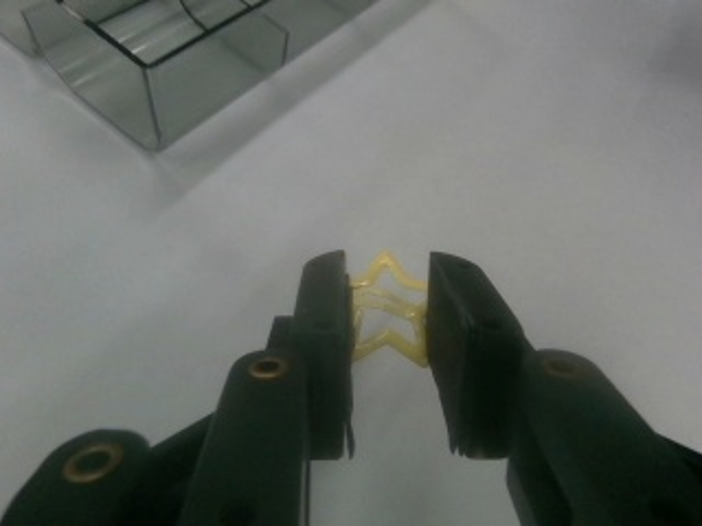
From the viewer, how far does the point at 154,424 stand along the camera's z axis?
12.8 centimetres

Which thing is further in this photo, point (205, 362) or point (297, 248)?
point (297, 248)

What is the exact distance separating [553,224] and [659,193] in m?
0.063

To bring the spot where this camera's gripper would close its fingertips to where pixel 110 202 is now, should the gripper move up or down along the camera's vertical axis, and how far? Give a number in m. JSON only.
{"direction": "up", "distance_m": 0.027}

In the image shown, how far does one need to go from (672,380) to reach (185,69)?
0.194 meters

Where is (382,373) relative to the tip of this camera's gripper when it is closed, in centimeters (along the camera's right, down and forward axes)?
(0.2, 2.7, 3.5)

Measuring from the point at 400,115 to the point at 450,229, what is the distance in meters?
0.057

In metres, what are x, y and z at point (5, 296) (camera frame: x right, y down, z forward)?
(-0.100, 0.010, 0.134)

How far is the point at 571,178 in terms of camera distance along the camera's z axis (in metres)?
0.207

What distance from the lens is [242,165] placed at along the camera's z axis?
0.566 feet

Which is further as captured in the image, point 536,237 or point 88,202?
point 536,237

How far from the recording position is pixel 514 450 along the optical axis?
0.210 ft

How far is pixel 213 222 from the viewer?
160 millimetres

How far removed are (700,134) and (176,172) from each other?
9.90 inches

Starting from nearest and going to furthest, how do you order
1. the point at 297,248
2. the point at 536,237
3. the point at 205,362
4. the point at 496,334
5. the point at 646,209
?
1. the point at 496,334
2. the point at 205,362
3. the point at 297,248
4. the point at 536,237
5. the point at 646,209

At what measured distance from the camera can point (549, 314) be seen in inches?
6.80

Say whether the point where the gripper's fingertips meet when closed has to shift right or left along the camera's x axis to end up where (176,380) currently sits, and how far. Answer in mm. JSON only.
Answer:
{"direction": "left", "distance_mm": 57}

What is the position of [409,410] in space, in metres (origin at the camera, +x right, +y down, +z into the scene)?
(0.018, 0.045, 0.145)

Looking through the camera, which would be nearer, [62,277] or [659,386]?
[62,277]

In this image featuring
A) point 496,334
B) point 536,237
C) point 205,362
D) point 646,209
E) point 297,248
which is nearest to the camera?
point 496,334

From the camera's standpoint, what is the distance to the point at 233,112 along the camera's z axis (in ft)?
0.599

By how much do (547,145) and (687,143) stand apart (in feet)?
0.270

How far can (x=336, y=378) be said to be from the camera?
0.067 m

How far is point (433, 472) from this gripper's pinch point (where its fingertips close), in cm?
6.1

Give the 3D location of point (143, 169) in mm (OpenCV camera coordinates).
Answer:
(-72, -32, 163)

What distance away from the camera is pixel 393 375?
149mm

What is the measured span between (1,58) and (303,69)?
11.3 centimetres
